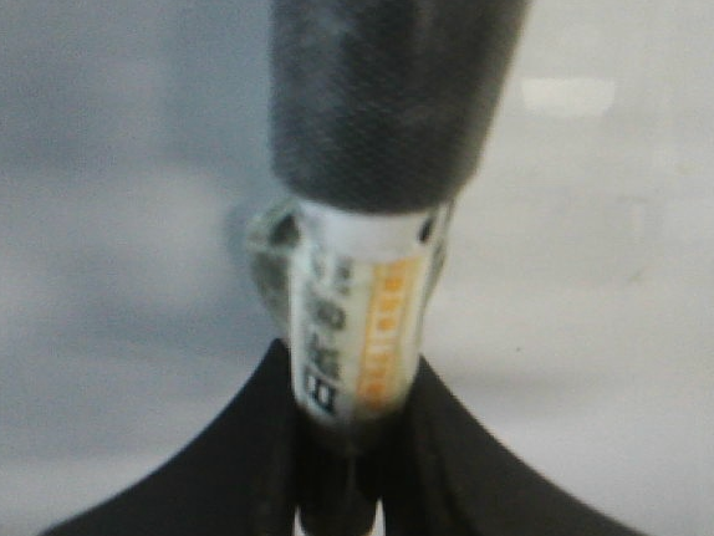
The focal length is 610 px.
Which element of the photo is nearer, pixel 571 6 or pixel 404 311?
pixel 404 311

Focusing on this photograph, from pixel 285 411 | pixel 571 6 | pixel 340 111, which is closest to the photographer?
pixel 340 111

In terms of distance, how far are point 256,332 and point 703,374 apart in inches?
4.15

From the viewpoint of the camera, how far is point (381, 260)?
71mm

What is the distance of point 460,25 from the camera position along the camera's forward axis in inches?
2.23

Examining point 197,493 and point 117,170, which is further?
point 117,170

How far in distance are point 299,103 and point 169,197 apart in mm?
65

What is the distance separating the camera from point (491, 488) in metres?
0.073

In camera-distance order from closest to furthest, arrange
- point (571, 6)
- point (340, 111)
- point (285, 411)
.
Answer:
point (340, 111)
point (285, 411)
point (571, 6)

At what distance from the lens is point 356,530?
0.346ft

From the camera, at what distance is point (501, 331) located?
0.449 feet

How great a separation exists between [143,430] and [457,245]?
9.4cm

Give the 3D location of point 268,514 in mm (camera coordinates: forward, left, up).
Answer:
(65, 9, -26)

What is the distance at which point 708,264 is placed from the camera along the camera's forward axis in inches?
5.20

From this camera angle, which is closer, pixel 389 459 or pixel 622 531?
pixel 622 531

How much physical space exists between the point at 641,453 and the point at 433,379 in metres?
0.107

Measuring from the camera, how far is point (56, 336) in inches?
5.23

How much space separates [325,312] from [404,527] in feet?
0.107

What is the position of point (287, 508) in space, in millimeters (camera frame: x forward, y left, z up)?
(83, 9, -32)

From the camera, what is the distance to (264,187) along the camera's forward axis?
0.121 metres

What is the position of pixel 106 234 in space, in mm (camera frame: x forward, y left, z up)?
(122, 50, 7)

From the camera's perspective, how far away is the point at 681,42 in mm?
117
